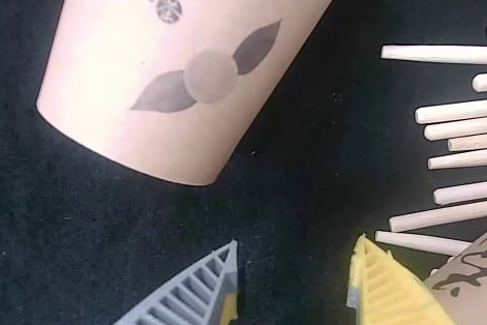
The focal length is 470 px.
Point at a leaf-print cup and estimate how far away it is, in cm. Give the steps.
Position in the image: (192, 58)
Edges: (64, 7), (285, 68)
Size in pixels = √((285 − 64)² + (68 − 7)²) = 229 px
Actual size ≈ 5.6 cm
Depth = focal length × actual size ÷ size in pixels = 470 × 5.6 ÷ 229 = 11.5 cm
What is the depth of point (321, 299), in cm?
16.7
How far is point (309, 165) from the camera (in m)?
0.165
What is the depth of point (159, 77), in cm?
10.9
